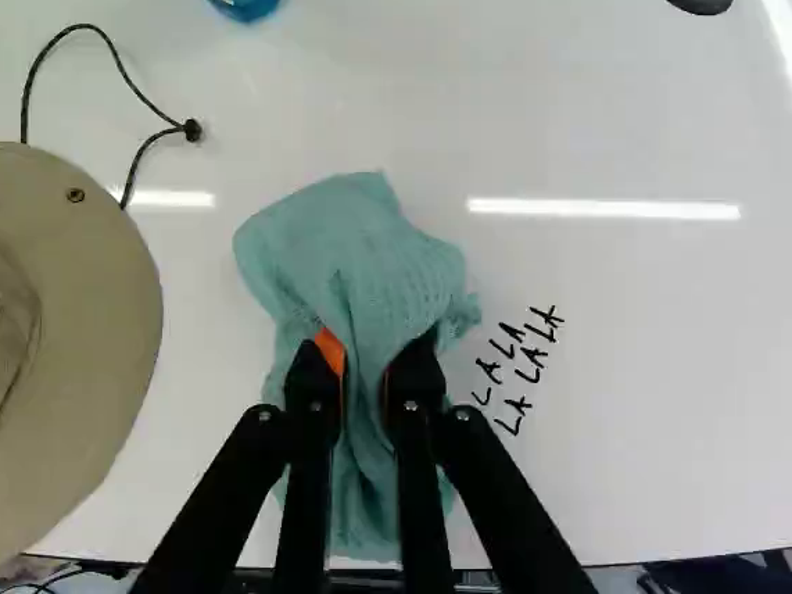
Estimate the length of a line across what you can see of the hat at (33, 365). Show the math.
Actual size: about 30.7 cm
Edge pixels: (33, 149), (33, 543)
Apparent size = 543 - 149 = 394 px
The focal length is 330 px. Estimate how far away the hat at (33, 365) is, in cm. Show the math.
Distance from the camera = focal length * actual size / apparent size = 330 * 30.7 / 394 = 25.7 cm
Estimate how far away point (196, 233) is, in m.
0.270
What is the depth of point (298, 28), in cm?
30.9
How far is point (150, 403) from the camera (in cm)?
24.3
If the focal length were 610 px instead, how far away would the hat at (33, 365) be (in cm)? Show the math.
Distance from the camera = focal length * actual size / apparent size = 610 * 30.7 / 394 = 47.5 cm
